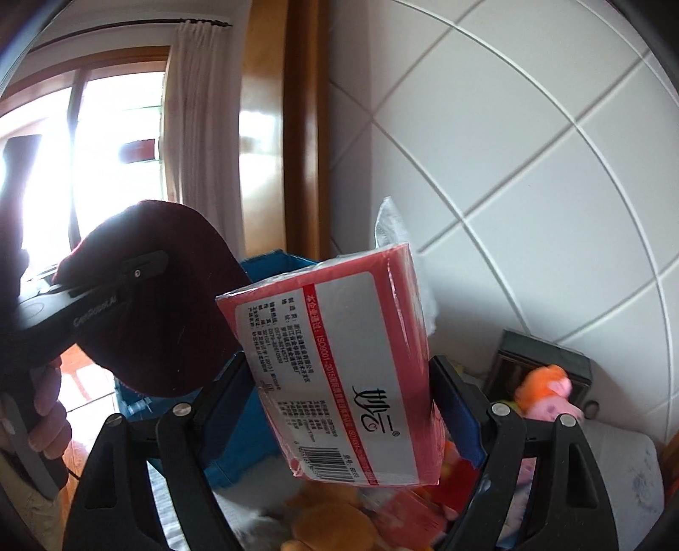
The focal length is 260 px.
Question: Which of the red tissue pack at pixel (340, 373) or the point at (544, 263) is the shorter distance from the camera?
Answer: the red tissue pack at pixel (340, 373)

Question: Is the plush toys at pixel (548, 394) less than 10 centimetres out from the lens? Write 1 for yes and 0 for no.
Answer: 0

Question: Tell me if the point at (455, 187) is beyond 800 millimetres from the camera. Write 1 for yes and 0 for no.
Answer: 0

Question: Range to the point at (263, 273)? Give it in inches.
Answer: 30.2 inches

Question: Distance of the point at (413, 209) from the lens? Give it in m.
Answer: 0.709 metres

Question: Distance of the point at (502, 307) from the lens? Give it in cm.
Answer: 60.4 centimetres

